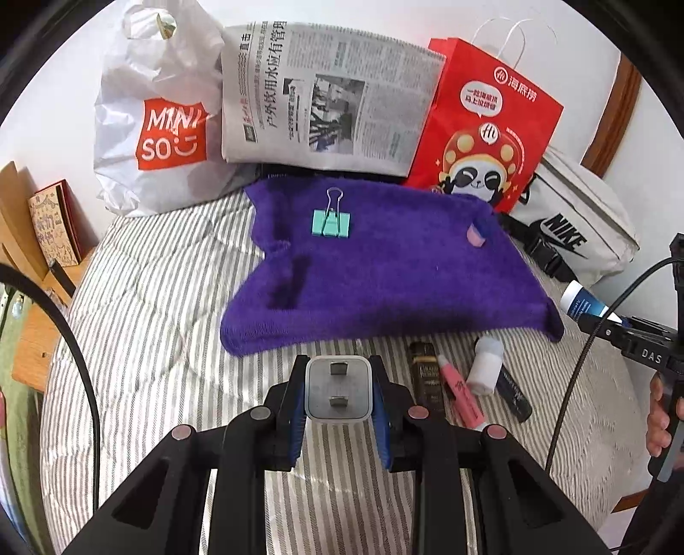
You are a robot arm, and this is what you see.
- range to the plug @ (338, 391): 92 millimeters
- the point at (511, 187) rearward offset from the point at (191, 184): 96 millimeters
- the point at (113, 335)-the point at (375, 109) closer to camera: The point at (113, 335)
